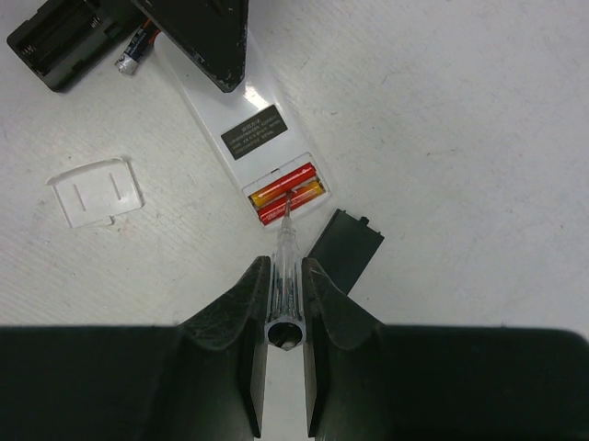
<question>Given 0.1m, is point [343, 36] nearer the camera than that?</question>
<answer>nope</answer>
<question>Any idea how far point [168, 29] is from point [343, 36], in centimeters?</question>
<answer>roughly 12.3cm</answer>
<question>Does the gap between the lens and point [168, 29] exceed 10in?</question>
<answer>nope</answer>
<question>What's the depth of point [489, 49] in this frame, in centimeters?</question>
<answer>roughly 23.9cm</answer>
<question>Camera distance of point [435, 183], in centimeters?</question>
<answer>roughly 25.0cm</answer>
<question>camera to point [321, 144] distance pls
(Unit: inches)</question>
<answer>roughly 9.4in</answer>
